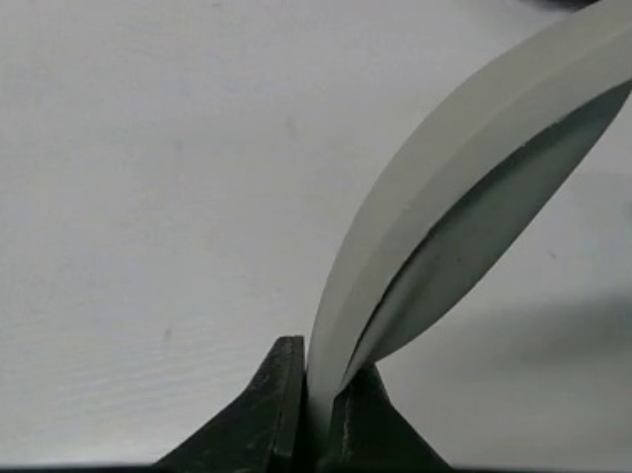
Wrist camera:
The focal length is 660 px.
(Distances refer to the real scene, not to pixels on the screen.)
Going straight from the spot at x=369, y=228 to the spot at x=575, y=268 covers 10.9 in.
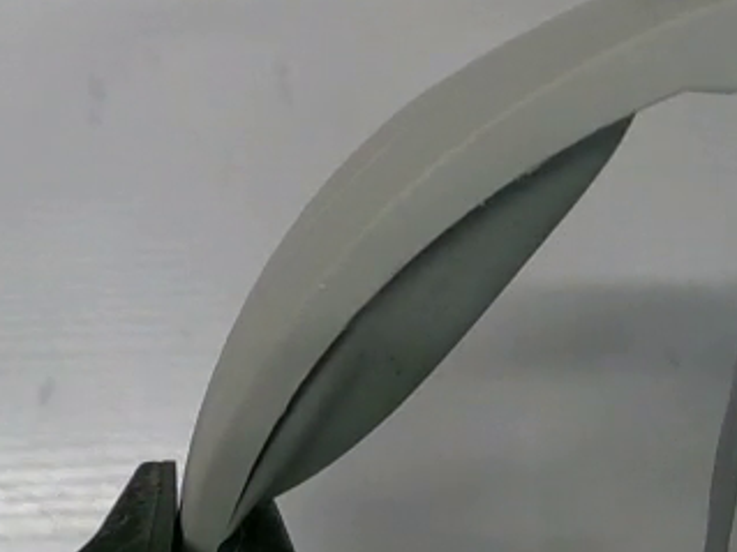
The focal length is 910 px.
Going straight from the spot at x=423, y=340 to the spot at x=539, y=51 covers 1.4 in.
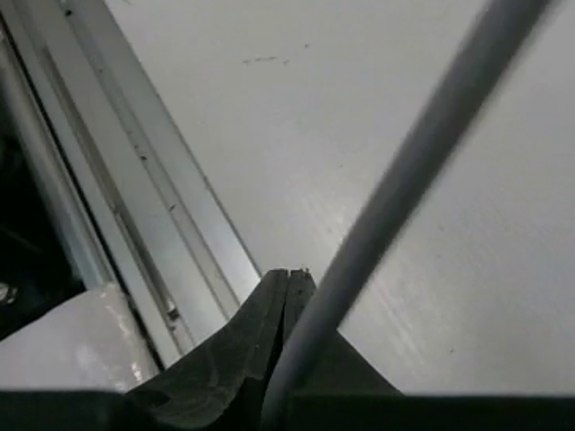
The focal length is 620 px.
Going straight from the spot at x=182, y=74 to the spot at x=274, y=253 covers 5.2 in.
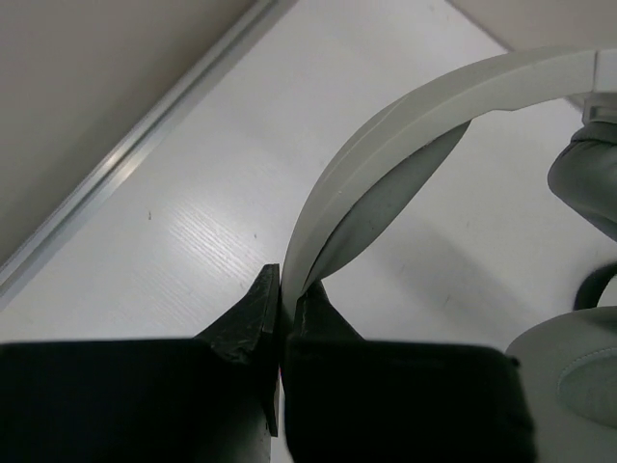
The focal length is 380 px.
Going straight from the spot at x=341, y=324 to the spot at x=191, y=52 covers 18.7 in.
